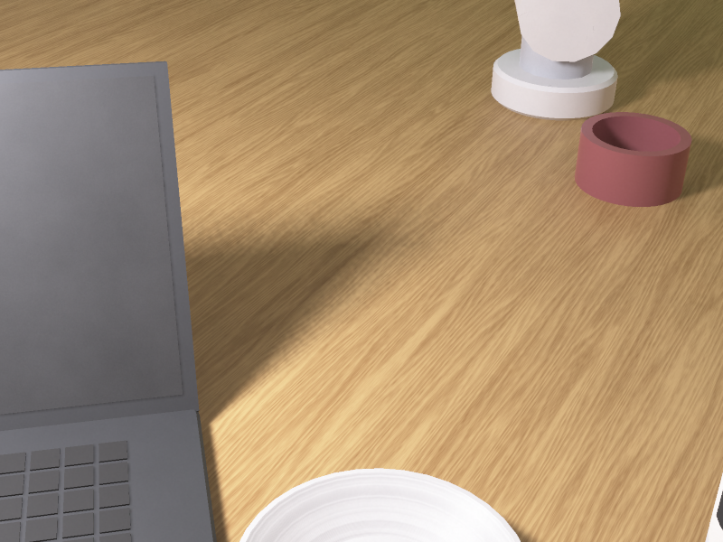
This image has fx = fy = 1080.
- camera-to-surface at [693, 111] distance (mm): 1118
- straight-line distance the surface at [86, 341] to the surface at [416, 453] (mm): 210
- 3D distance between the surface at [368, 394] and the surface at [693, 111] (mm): 592
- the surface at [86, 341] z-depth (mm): 652
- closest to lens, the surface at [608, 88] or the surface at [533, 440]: surface at [533, 440]
